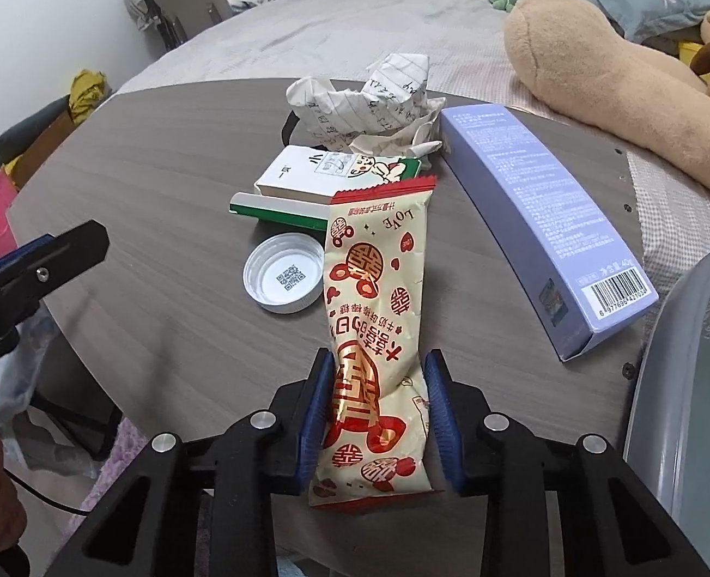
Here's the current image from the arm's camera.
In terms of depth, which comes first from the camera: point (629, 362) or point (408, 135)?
point (629, 362)
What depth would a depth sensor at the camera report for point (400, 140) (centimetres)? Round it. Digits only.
17
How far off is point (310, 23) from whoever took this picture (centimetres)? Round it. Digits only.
71
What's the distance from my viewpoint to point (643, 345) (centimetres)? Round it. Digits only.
11
